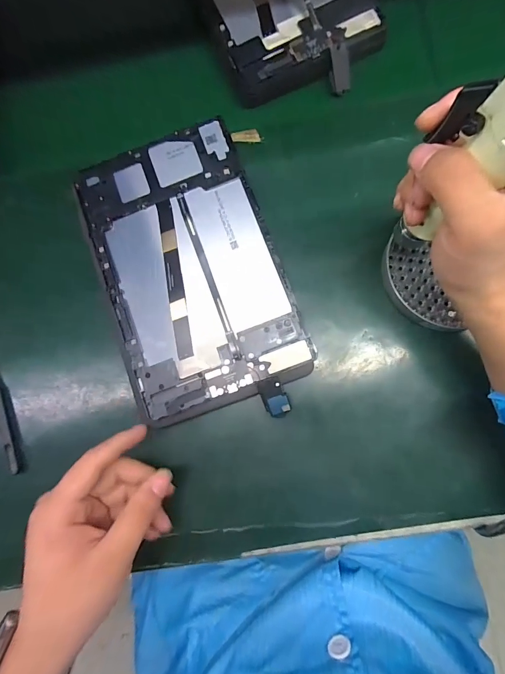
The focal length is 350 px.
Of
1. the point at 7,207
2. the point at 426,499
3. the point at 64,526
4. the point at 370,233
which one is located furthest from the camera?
the point at 7,207

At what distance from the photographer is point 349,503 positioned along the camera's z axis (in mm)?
295

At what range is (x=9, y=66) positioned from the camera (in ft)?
1.37

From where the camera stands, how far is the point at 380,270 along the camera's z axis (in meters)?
0.31

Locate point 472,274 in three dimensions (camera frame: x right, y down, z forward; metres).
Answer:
(0.126, -0.036, 0.196)

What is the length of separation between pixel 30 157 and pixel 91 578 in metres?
0.48

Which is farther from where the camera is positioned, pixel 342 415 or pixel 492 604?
pixel 492 604

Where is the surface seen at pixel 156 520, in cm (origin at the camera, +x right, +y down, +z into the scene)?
(-7.4, 14.2, 27.2)

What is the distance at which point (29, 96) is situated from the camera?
443 mm

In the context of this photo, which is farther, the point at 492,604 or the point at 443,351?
the point at 492,604

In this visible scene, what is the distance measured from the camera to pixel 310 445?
0.31 m

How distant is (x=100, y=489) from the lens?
0.874ft

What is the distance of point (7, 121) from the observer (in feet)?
1.36

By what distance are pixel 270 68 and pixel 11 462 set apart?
0.43 meters

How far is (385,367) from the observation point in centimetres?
30.5

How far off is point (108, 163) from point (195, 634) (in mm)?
458

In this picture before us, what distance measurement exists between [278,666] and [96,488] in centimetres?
21.8

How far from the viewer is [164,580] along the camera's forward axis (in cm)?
39.0

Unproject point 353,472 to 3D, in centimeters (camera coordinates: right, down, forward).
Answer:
(8.8, 11.7, 29.9)

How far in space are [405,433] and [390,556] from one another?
0.19 m

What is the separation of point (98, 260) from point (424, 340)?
0.971 ft

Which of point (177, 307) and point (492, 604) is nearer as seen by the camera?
point (177, 307)

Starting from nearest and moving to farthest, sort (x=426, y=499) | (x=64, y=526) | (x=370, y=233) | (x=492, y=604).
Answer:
(x=64, y=526) < (x=426, y=499) < (x=370, y=233) < (x=492, y=604)
